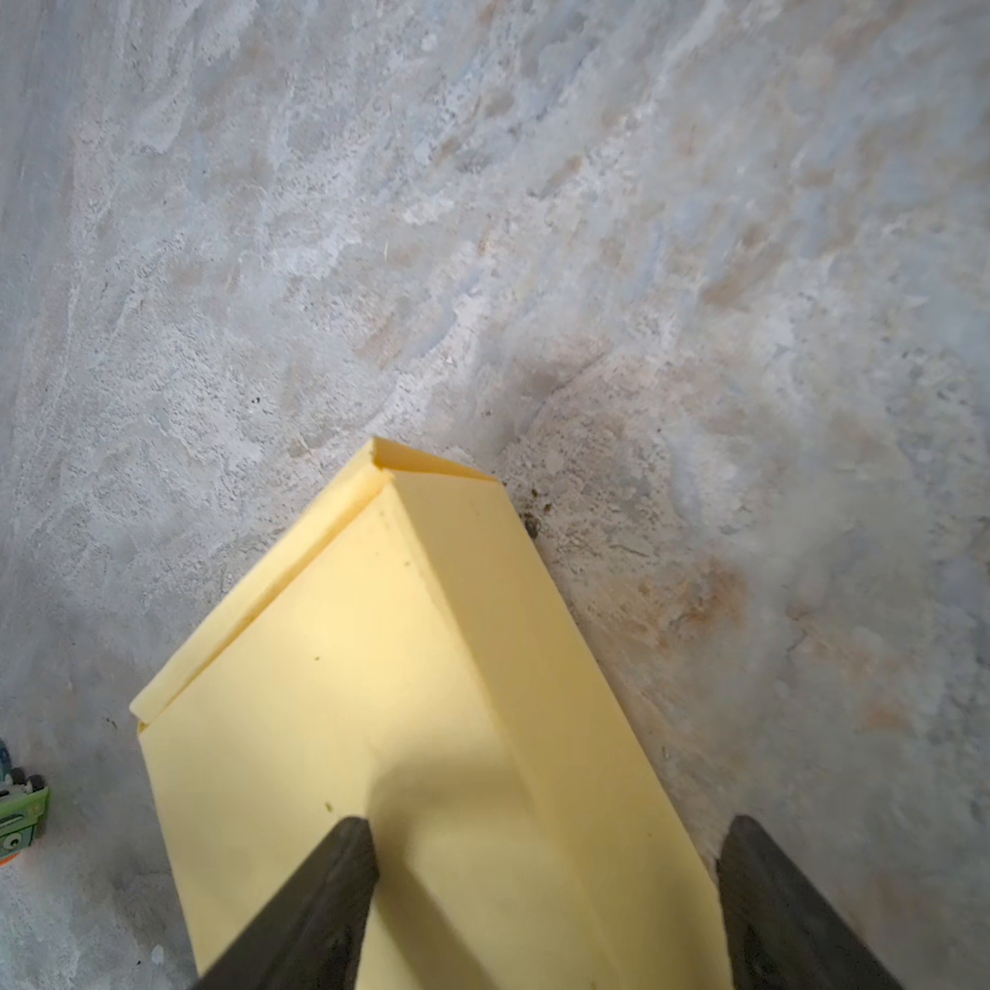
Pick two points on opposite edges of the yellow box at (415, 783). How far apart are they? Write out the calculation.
Real span ≈ 10.8 cm
Edges: (183, 908), (605, 683)
Span in pixels = √((605 − 183)² + (908 − 683)²) = 478 px
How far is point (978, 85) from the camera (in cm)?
9.5
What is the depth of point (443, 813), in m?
0.09
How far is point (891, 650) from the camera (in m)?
0.10
